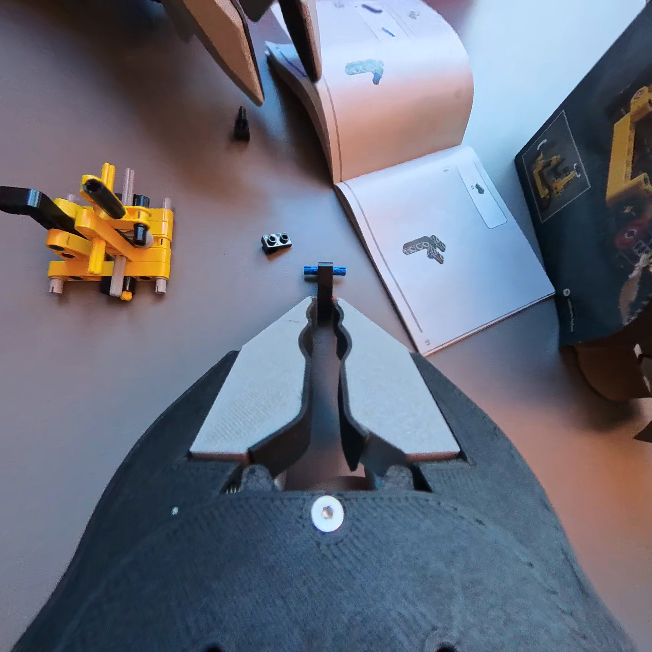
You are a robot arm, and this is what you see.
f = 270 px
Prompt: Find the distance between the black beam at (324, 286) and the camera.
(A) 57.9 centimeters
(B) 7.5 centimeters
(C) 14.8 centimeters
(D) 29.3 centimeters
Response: (C) 14.8 centimeters

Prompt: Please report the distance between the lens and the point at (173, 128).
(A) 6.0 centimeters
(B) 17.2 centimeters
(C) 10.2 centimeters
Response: (B) 17.2 centimeters

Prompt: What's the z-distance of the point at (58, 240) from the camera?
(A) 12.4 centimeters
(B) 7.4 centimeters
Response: (A) 12.4 centimeters

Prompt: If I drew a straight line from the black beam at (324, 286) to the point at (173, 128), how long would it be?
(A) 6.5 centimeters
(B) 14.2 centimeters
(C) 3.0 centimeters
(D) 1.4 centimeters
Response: (B) 14.2 centimeters

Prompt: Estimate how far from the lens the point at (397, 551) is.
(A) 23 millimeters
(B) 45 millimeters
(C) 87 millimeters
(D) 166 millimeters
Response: (B) 45 millimeters

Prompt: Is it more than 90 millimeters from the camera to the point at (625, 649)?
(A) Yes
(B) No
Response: (B) No

